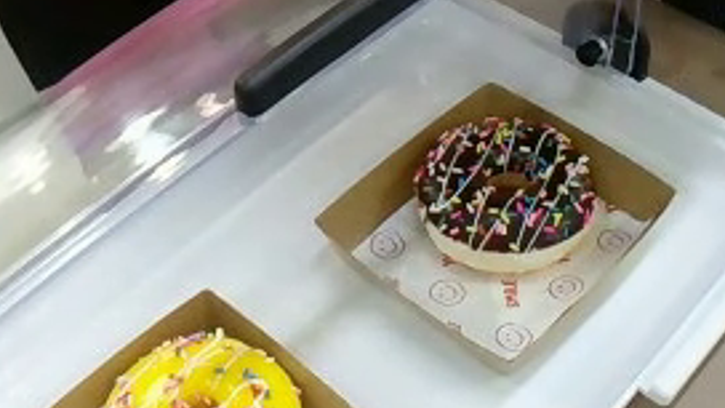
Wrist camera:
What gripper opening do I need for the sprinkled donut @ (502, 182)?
9.0 centimeters

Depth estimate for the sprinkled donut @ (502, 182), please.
48.7 centimeters

